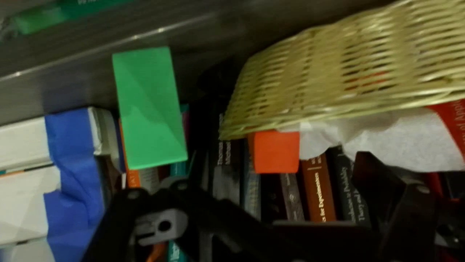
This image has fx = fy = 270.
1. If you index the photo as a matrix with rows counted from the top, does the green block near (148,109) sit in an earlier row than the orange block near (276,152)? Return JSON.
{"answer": "yes"}
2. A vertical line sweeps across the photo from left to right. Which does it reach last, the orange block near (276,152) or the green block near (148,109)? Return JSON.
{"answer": "the orange block"}
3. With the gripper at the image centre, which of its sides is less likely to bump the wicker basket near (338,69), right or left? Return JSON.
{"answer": "left"}
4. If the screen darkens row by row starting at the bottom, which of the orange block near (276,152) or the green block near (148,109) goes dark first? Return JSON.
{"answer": "the orange block"}
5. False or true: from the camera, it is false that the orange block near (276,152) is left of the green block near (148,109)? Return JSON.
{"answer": "true"}
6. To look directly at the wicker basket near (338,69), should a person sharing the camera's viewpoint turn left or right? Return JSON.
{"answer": "right"}
